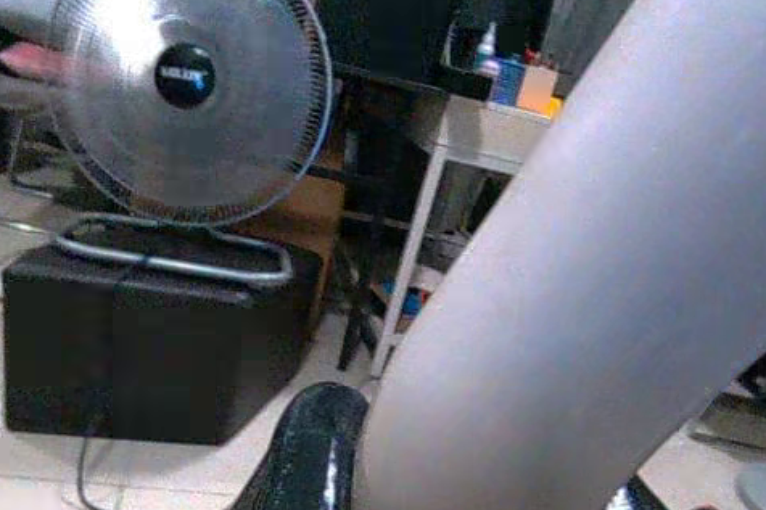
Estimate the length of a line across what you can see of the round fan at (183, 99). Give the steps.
Actual span ≈ 40.3 cm
Endpoints: (52, 99), (329, 99)
Span in the image = 329 - 52 = 277 px
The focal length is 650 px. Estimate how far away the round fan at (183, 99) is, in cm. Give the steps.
Distance from the camera = focal length * actual span / span in the image = 650 * 40.3 / 277 = 94.6 cm
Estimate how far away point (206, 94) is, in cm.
94.8
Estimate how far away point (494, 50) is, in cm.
130.6
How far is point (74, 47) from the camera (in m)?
0.920
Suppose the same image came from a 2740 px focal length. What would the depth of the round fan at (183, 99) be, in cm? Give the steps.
Distance from the camera = focal length * actual span / span in the image = 2740 * 40.3 / 277 = 398.6 cm
